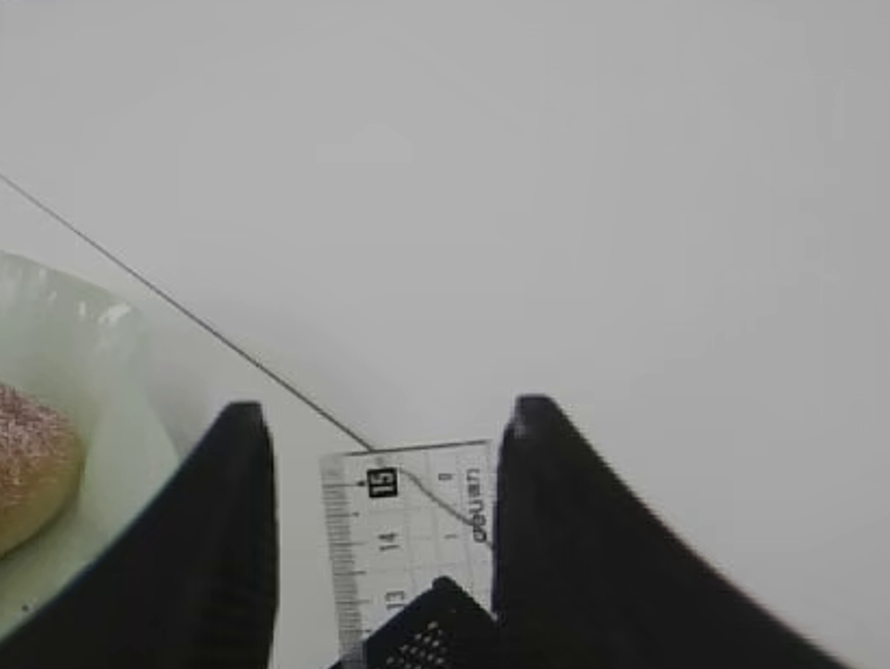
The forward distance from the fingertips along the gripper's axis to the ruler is 0.042 m.
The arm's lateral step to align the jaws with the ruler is 0.005 m to the right.
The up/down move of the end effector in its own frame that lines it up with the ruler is 0.047 m down.
